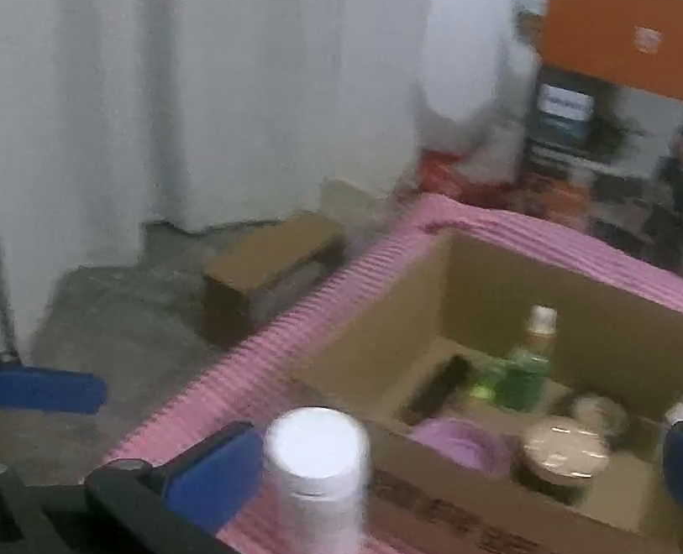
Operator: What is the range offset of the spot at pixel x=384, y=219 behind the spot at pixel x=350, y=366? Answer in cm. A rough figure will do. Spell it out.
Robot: one hundred twenty centimetres
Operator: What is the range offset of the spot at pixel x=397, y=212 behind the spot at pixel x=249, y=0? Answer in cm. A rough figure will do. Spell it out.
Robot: thirty-five centimetres
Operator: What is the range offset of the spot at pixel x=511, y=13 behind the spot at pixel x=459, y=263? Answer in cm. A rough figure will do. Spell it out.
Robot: one hundred twenty-six centimetres
